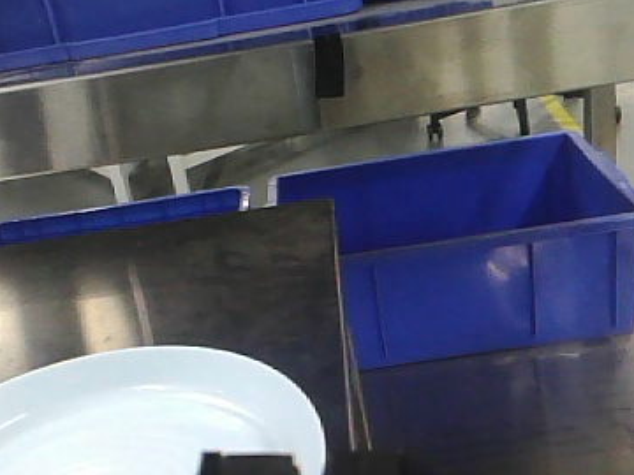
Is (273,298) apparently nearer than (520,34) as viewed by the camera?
Yes

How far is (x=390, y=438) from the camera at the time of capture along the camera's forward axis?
1.021 meters

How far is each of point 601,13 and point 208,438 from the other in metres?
0.348

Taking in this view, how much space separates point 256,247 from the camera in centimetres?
52.7

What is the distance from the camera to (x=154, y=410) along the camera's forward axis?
36.5 cm

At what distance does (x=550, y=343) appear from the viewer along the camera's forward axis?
3.770 ft

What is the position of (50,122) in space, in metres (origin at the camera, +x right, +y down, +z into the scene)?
(-0.169, -0.073, 0.562)

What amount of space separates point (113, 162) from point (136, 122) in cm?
3.0

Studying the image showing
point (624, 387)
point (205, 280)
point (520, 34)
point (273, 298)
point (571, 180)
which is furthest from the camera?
point (571, 180)

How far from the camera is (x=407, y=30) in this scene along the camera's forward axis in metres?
0.541

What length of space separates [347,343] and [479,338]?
29.96 inches

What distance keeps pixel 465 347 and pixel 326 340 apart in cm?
76.9

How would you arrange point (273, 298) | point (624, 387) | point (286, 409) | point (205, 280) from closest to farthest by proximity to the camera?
1. point (286, 409)
2. point (273, 298)
3. point (205, 280)
4. point (624, 387)

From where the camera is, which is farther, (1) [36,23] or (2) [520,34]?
(1) [36,23]

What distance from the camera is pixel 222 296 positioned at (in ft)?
1.555

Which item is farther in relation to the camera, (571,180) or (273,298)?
(571,180)

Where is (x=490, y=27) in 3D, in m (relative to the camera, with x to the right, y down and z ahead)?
(0.104, -0.126, 0.536)

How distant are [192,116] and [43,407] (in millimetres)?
244

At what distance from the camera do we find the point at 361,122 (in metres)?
0.561

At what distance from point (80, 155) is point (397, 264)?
0.589 meters

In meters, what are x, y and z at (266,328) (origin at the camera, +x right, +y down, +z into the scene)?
(-0.025, 0.045, 0.432)

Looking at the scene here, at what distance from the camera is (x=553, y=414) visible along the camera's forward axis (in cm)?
101.3

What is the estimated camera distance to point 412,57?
54.6 cm
